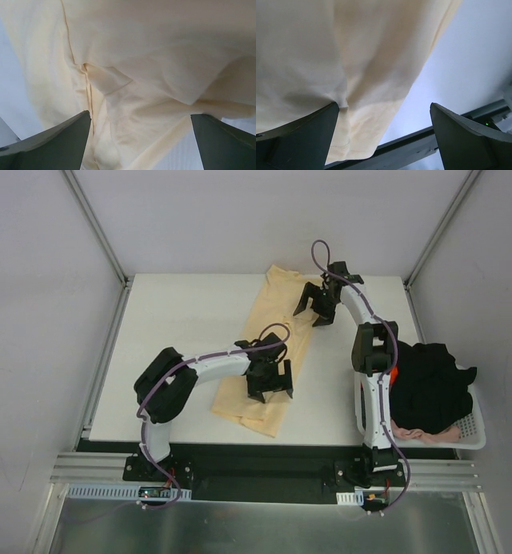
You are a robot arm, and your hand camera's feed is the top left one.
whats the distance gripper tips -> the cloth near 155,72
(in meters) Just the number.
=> 0.037
